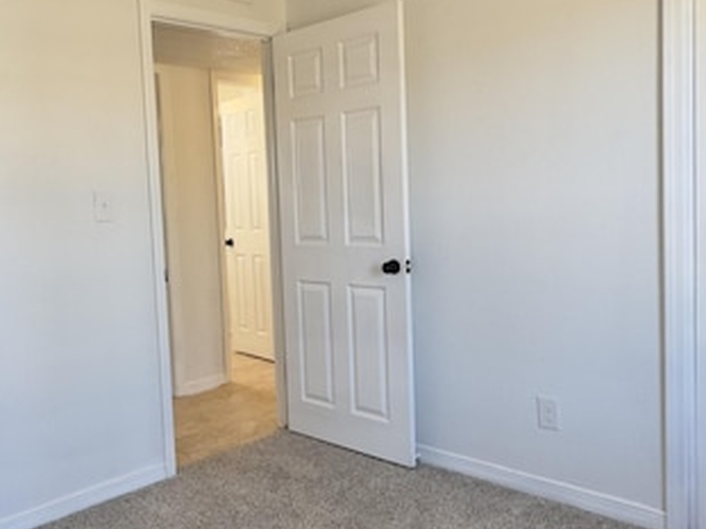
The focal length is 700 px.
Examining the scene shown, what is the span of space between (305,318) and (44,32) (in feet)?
5.80

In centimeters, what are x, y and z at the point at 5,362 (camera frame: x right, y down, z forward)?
(-131, 37, 251)

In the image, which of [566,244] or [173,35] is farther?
[173,35]

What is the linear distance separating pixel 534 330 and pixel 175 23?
6.55 ft

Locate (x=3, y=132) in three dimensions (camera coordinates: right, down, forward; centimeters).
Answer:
(-130, -49, 246)

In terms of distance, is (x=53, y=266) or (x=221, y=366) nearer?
(x=53, y=266)

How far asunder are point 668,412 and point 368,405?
1.22 meters

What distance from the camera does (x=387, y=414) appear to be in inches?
127

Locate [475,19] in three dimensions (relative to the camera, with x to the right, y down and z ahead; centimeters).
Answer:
(47, -97, 287)

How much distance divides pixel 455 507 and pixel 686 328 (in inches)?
41.4

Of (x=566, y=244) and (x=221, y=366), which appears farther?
(x=221, y=366)

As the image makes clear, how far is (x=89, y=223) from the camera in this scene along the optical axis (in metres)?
2.74

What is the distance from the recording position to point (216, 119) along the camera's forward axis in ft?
15.0

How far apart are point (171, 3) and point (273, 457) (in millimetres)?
2111

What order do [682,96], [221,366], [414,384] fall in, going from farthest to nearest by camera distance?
[221,366], [414,384], [682,96]

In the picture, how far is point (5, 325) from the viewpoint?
2500mm

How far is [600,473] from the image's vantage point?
109 inches

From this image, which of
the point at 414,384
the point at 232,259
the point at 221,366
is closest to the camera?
the point at 414,384

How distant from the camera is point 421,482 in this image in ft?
9.95

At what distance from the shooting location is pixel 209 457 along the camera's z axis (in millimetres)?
3310

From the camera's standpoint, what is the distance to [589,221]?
2686mm

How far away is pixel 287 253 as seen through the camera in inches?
139

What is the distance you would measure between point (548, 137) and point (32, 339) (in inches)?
82.6
